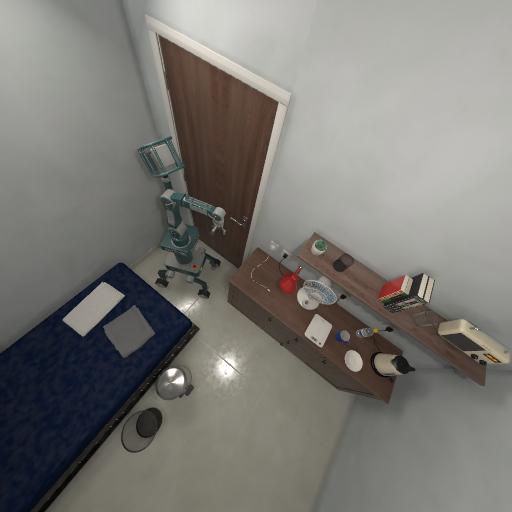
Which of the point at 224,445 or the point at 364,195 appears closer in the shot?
the point at 364,195

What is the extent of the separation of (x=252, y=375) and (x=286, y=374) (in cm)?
37.6

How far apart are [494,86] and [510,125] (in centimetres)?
12.6

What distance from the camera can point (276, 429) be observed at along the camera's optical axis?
6.462 ft

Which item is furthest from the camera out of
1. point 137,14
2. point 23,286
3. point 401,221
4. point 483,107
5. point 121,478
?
point 121,478

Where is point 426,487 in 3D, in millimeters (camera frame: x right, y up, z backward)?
(1010, -1372, -1194)

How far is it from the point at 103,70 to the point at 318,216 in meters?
1.516

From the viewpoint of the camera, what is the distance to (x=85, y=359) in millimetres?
1662

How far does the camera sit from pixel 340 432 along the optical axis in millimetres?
2041

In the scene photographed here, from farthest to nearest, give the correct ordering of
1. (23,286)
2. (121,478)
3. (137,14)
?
(121,478), (23,286), (137,14)

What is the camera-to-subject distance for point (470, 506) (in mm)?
1000

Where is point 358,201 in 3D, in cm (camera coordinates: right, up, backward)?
(52.9, 28.1, -104.0)

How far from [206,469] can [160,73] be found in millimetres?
3026

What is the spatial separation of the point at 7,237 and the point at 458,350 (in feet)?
9.115

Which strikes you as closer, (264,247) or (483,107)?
(483,107)

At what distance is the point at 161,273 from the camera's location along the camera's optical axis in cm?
219.5

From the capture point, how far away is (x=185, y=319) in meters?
1.929

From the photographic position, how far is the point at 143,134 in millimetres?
1577

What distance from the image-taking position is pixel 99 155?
55.49 inches

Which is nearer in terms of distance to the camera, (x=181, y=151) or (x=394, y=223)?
(x=394, y=223)

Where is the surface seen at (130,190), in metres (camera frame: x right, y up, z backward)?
(-1.110, 0.579, -1.782)

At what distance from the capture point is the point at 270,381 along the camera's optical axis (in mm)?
2149

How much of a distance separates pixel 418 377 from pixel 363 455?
79.5cm
